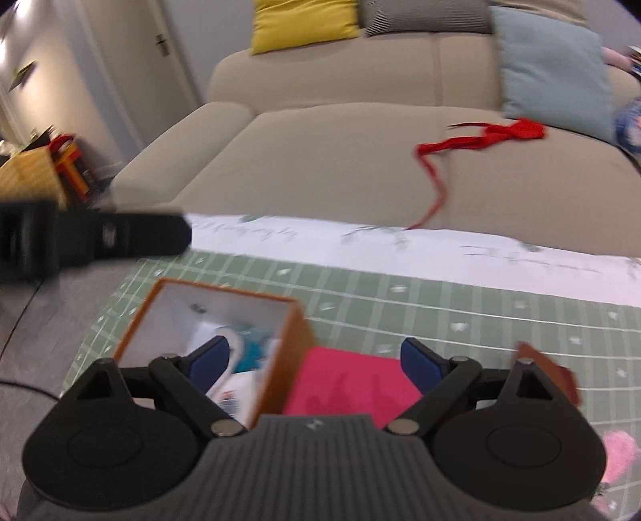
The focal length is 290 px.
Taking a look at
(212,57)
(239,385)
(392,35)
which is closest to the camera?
(239,385)

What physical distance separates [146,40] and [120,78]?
1.593 ft

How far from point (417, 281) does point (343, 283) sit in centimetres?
11.2

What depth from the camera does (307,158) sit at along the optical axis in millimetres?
738

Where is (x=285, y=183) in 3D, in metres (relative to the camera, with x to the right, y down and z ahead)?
(-0.071, -0.202, 0.682)

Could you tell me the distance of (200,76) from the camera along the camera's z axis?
1281 mm

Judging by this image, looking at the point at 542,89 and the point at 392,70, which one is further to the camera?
the point at 392,70

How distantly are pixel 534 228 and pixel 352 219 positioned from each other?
354 mm

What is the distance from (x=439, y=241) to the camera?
18.54 inches

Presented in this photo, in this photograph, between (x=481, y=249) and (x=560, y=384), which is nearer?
(x=560, y=384)

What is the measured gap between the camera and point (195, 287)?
36.0cm

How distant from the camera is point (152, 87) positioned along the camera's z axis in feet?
6.564

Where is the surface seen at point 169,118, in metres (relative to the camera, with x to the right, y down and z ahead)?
(-1.346, -1.395, 2.285)

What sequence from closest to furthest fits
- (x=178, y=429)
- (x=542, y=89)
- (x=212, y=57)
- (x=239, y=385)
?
(x=178, y=429) < (x=239, y=385) < (x=542, y=89) < (x=212, y=57)

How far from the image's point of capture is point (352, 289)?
0.445 meters

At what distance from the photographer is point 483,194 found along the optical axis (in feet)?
1.711

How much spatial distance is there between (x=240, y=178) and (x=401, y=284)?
1.733 ft

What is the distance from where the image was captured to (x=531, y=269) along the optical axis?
38.9 cm

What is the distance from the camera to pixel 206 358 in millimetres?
106

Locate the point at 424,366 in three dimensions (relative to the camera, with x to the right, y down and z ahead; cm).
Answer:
(4.1, 3.6, 10.4)

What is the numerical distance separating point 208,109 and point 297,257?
3.112 feet

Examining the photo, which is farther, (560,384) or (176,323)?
(176,323)

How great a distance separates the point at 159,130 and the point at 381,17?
220.6cm
